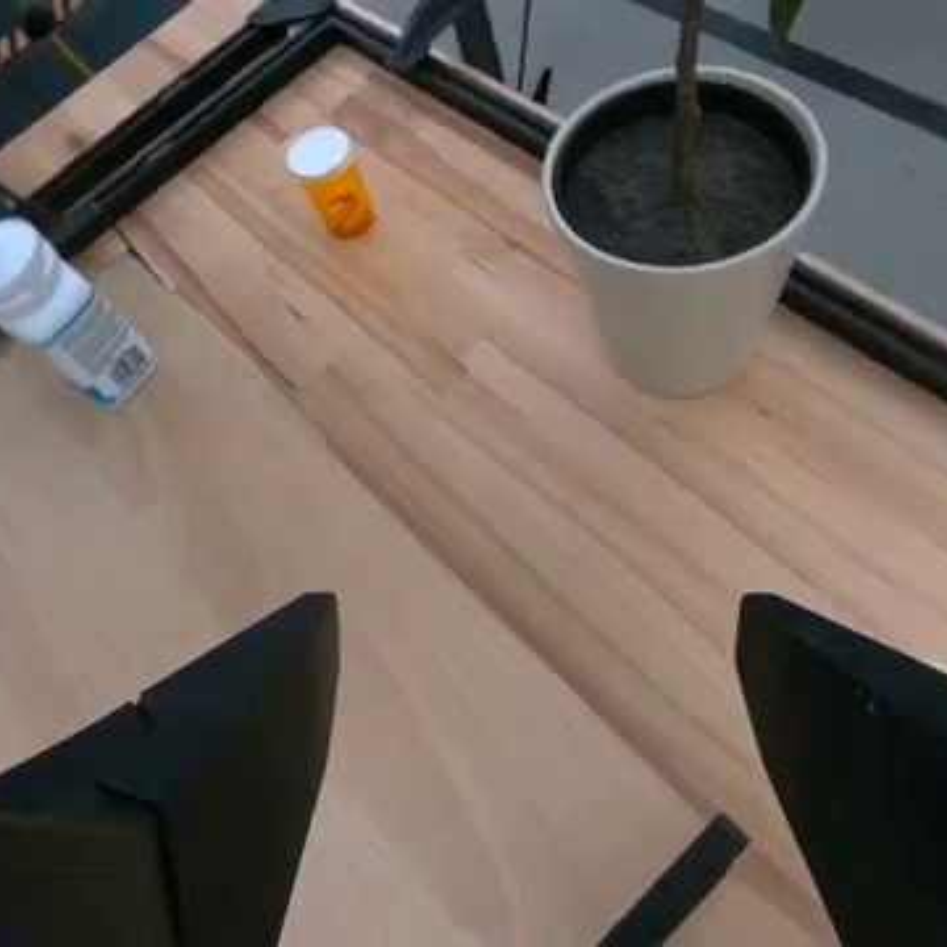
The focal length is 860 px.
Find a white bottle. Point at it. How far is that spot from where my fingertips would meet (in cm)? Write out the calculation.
Where the fingertips would meet: pixel (546, 625), depth ~ 10.9 cm
White bottle: pixel (19, 285), depth ~ 34.1 cm
Ahead = object depth - fingertip depth = 34.1 - 10.9 = 23.2 cm
Right of the fingertips ~ -18.8 cm
Down from the fingertips ~ -9.6 cm
Total distance = sqrt(ahead**2 + right**2 + down**2) = sqrt(23.2**2 + (-18.8)**2 + (-9.6)**2) = 31.4 cm
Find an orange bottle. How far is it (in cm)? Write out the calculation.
Location: (324, 169)
Edge pixels: (311, 129), (348, 239)
Size in the image = sqrt((348 - 311)**2 + (239 - 129)**2) = 116 px
Physical size ~ 7.8 cm
Distance = focal length * physical size / size in the image = 860 * 7.8 / 116 = 57.8 cm
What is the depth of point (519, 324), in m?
0.559
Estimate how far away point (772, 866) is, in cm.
39.0
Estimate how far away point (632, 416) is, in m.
0.511
